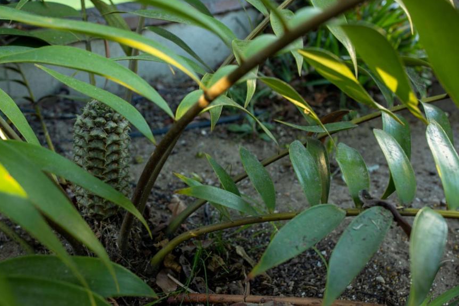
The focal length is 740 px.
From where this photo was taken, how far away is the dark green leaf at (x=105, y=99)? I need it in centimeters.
Its depth is about 86 centimeters.
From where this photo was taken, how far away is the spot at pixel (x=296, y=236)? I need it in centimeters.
Its depth is about 78 centimeters.
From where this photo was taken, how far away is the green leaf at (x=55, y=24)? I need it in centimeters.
Its depth is about 71 centimeters.
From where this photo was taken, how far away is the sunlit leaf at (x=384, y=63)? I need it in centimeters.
Its depth is about 76 centimeters.
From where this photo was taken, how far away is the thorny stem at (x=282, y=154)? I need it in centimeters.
Its depth is about 111 centimeters.
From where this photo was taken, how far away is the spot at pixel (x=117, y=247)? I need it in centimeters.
Its depth is about 113 centimeters.
